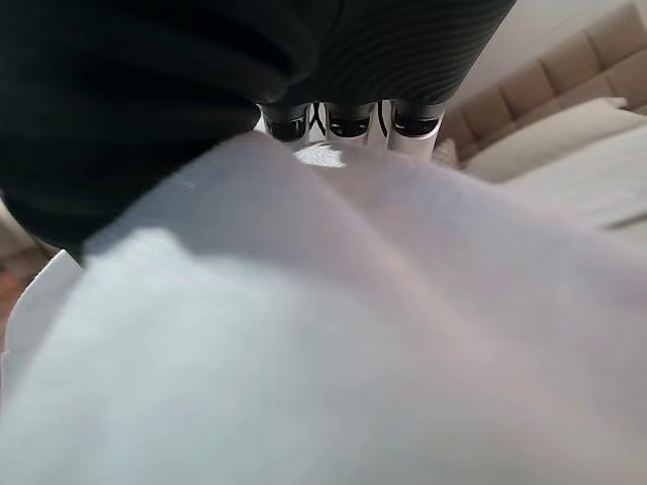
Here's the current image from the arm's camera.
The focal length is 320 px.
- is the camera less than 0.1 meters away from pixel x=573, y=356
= Yes.
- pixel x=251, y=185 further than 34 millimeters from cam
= Yes.
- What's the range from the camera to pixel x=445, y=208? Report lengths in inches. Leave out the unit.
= 3.5
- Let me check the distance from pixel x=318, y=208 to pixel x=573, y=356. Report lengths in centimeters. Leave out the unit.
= 6.5
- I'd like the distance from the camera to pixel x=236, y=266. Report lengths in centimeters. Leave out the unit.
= 6.5
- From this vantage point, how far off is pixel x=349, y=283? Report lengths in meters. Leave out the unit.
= 0.064
